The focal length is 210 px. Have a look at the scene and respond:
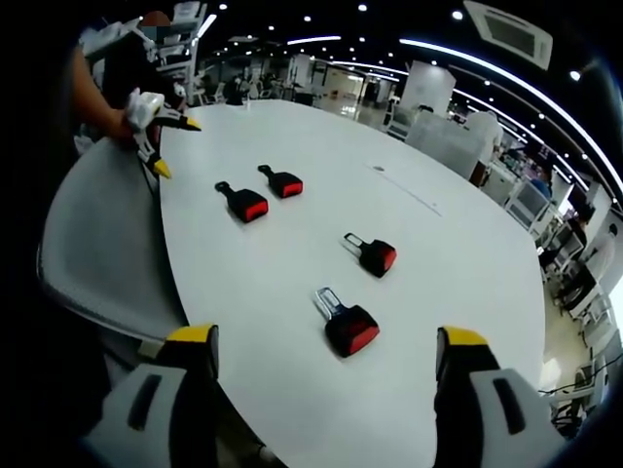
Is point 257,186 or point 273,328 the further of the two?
point 257,186

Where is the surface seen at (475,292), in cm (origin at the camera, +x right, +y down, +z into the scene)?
(30.1, 10.3, 30.2)

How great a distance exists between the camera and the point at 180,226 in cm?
29.2

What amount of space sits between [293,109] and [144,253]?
133.2cm

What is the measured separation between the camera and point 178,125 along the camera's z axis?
0.990ft

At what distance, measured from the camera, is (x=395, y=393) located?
0.17 metres

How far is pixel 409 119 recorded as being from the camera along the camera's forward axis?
263.9 centimetres

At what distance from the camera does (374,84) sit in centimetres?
484.6

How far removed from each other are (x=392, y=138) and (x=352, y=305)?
44.34 inches

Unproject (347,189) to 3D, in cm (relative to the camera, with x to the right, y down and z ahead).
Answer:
(6.6, -11.5, 46.5)

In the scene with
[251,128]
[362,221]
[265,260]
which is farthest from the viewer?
[251,128]

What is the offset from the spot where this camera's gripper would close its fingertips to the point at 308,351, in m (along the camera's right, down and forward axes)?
(-0.015, 0.060, 0.075)

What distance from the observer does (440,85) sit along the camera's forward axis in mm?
3472

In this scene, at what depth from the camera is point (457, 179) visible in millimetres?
796

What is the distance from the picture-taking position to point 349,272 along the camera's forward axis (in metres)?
0.29

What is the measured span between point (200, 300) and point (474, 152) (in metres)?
1.25

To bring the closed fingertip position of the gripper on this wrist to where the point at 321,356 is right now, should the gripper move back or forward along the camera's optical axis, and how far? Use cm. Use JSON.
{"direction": "forward", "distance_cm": 7.4}

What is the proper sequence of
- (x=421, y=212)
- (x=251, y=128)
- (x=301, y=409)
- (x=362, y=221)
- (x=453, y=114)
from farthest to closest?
1. (x=453, y=114)
2. (x=251, y=128)
3. (x=421, y=212)
4. (x=362, y=221)
5. (x=301, y=409)

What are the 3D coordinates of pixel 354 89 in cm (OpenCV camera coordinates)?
(109.7, -454.6, 498.9)

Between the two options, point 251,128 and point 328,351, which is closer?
point 328,351

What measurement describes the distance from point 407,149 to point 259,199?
924 millimetres

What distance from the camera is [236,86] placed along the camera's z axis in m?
3.96

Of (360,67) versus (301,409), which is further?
(360,67)

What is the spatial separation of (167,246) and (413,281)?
15.36 inches

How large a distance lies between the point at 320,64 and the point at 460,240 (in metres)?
6.51

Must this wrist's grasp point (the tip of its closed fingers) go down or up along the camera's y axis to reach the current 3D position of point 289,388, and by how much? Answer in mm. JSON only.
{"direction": "down", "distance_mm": 88}

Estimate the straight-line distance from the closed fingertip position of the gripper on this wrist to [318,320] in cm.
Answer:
11.0
